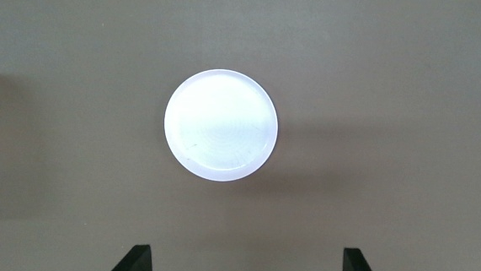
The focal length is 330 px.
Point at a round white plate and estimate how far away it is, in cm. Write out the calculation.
Pixel: (221, 125)
Edge pixels: (164, 125), (277, 125)
Span in the image = 277 − 164 = 113 px
Real span ≈ 18.6 cm
Distance = focal length × real span ÷ span in the image = 330 × 18.6 ÷ 113 = 54.3 cm
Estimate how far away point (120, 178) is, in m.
0.570
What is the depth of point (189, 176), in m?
0.569
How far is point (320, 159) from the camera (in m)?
0.561
